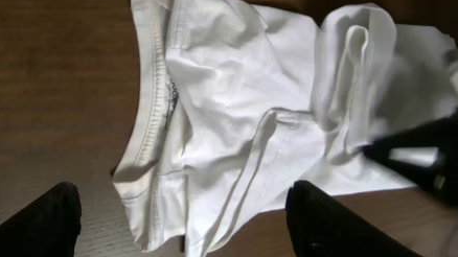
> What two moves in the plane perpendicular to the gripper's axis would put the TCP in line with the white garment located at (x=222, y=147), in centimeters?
right 3.4 cm and down 11.8 cm
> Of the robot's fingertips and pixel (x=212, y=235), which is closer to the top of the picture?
the robot's fingertips
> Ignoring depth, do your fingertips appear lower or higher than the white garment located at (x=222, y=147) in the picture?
lower
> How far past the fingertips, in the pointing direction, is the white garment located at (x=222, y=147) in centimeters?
17.6 cm
